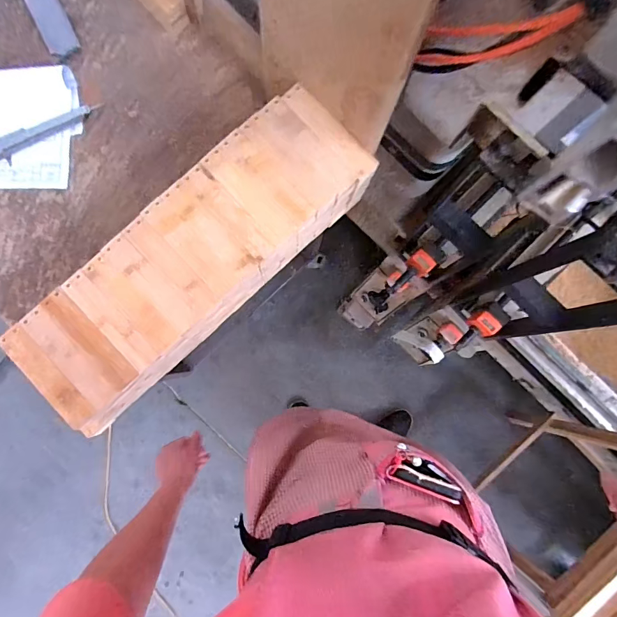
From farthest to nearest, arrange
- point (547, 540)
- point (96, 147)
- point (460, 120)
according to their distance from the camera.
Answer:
point (547, 540) > point (96, 147) > point (460, 120)

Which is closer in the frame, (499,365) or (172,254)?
(172,254)

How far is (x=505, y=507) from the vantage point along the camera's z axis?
4.174ft

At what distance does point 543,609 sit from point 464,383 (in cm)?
74.1

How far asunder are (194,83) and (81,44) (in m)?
0.244

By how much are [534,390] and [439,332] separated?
51.8 cm

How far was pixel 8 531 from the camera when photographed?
49.53 inches

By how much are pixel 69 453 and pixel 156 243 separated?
1167mm

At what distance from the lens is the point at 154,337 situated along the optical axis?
569 millimetres

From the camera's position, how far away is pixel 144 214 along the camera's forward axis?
602mm

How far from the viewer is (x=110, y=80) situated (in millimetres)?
790

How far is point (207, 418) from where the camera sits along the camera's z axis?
1372 millimetres

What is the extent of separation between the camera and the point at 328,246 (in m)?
1.344

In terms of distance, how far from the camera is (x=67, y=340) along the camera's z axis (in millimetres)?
568

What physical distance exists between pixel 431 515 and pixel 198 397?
110.8 centimetres

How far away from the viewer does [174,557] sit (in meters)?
1.208

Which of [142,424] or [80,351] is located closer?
[80,351]

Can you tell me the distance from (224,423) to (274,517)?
99.5cm

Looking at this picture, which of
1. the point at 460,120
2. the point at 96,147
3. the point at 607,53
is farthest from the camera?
the point at 96,147

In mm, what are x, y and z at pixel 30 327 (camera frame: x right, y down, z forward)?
(-435, 31, 568)

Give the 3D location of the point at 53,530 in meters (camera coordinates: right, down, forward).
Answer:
(-0.917, 0.800, 1.258)

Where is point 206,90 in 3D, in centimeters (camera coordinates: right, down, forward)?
(-21.0, -43.8, 79.9)

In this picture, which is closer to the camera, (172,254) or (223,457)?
(172,254)
